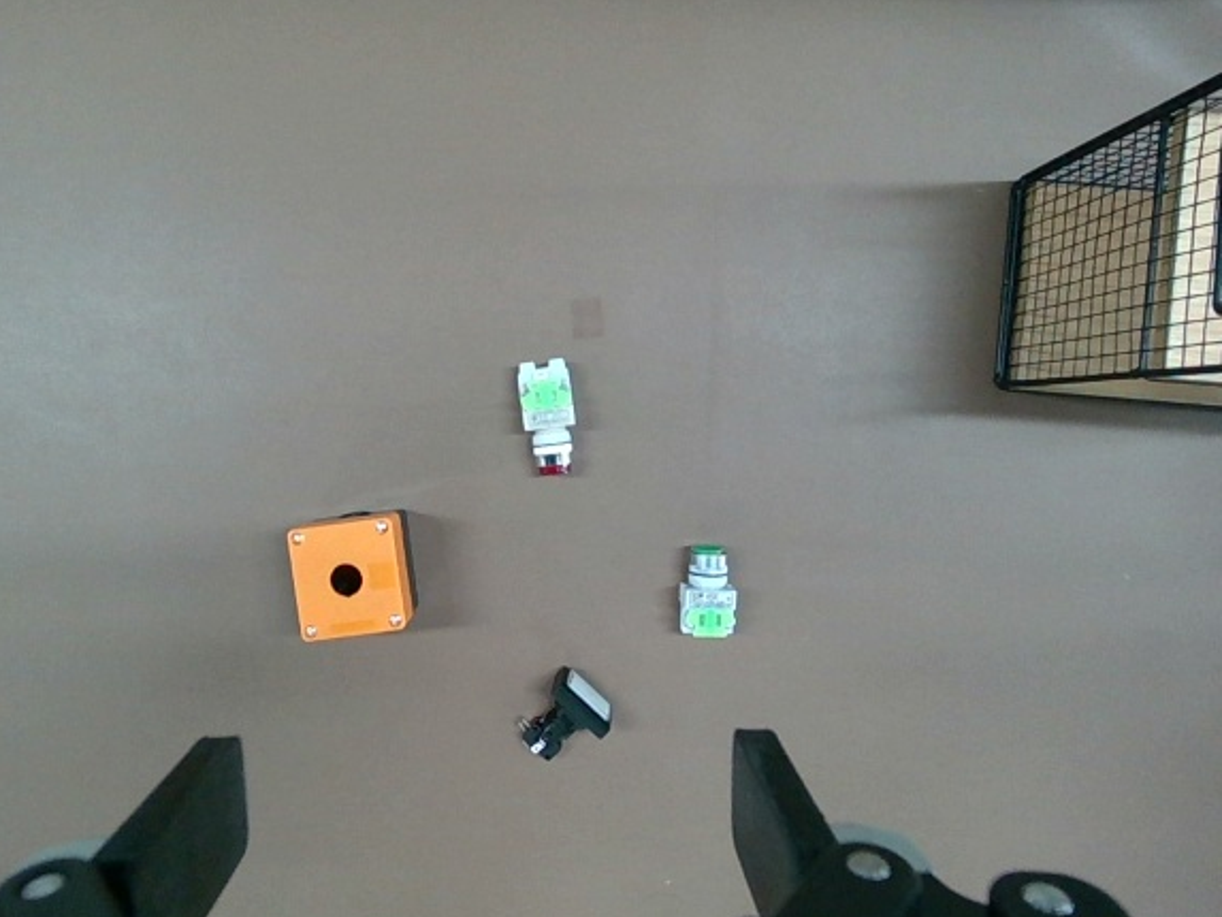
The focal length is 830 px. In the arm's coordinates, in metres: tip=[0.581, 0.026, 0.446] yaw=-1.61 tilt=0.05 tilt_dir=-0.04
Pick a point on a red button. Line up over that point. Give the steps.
Red button: at (547, 408)
Where the gripper would land: (534, 503)
Gap right in the picture: about 0.011 m
Gap up in the picture: about 0.069 m
Picture right, in the arm's axes = (cos(yaw), sin(yaw)) = (cos(-1.61), sin(-1.61)) = (-0.039, -0.999)
Picture up, in the arm's axes = (-sin(yaw), cos(yaw)) = (0.999, -0.039)
Move = gap right * picture right + gap up * picture up = 0.011 * (-0.039, -0.999) + 0.069 * (0.999, -0.039) = (0.069, -0.014) m
New position = tip + move = (0.581, 0.026) + (0.069, -0.014) = (0.650, 0.012) m
Length of the move = sqrt(0.069^2 + (-0.014)^2) = 0.070 m
Lined up before the move (within 0.02 m)? 0.070 >= 0.02, so no
